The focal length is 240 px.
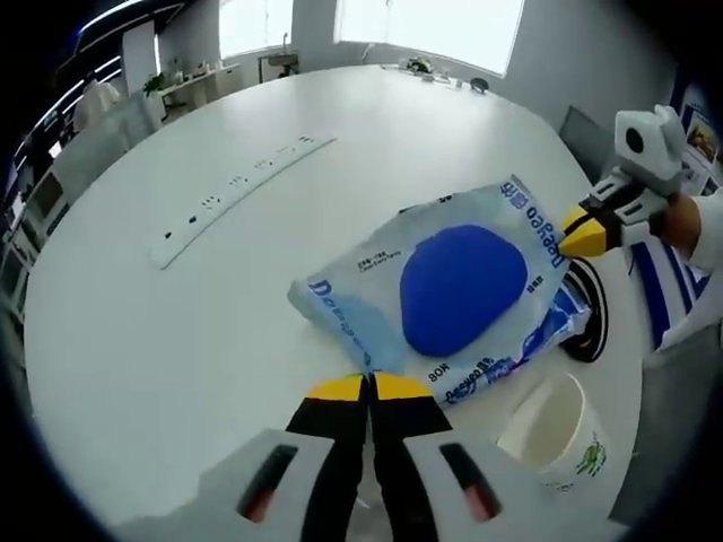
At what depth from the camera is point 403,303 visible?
0.464 feet

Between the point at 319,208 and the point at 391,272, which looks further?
the point at 319,208

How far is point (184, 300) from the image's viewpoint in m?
0.148

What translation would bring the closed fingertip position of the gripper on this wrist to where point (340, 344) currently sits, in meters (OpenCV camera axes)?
(-0.017, -0.001, 0.024)

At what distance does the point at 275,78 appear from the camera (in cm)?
199.7

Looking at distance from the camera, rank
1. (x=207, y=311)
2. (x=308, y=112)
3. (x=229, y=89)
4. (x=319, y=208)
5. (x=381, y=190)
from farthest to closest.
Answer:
(x=229, y=89), (x=308, y=112), (x=381, y=190), (x=319, y=208), (x=207, y=311)

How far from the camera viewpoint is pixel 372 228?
0.211 metres

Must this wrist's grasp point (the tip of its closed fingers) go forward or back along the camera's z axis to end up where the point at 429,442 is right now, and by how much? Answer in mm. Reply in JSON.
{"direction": "back", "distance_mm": 69}

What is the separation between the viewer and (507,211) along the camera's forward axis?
0.573ft

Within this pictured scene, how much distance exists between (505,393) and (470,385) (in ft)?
0.131

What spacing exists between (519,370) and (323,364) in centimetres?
14.5

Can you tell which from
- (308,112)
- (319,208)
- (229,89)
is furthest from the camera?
(229,89)

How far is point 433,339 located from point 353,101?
1.785ft

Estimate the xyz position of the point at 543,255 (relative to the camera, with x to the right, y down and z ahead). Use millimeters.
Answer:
(144, -11, 160)

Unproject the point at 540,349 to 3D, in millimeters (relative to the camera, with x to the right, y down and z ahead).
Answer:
(122, 58, 132)

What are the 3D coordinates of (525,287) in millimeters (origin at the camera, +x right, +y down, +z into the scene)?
(120, 14, 155)

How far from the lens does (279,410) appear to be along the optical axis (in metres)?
0.118

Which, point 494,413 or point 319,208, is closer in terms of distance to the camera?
point 494,413

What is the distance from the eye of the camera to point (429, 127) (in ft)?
1.286

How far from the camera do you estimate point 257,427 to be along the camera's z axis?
109 millimetres

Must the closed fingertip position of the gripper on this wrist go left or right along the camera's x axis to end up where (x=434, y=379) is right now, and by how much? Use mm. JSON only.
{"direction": "right", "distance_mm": 40}

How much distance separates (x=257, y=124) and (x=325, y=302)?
40.0 centimetres

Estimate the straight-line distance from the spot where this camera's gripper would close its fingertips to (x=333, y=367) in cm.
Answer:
2.7

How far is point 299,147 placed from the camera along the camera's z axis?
11.44 inches

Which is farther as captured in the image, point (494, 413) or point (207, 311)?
point (207, 311)

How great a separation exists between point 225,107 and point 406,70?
1159mm

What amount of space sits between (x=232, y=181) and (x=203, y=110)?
0.533 meters
